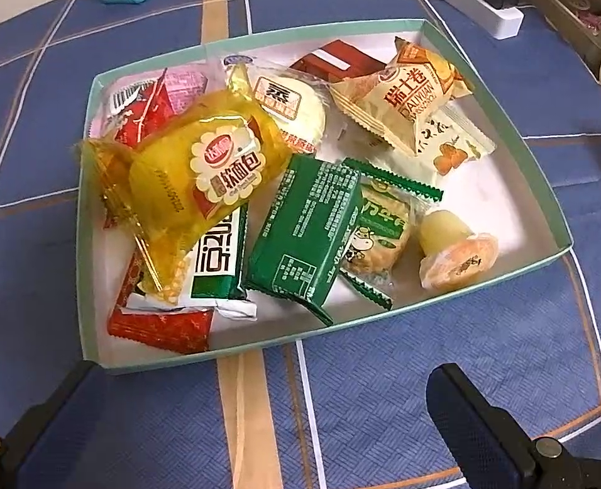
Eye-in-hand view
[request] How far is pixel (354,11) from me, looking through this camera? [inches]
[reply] About 13.5 in
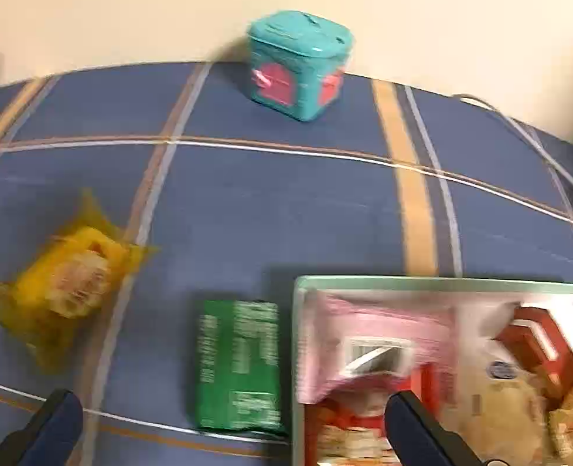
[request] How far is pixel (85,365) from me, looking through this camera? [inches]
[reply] About 7.3 in
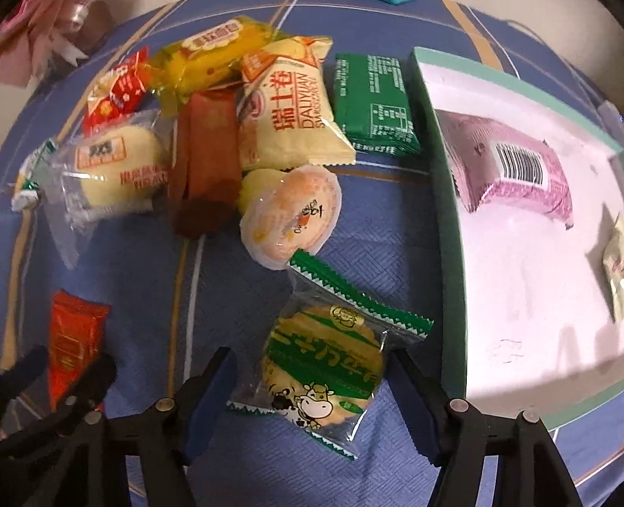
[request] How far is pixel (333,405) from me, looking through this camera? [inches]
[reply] About 3.8 in
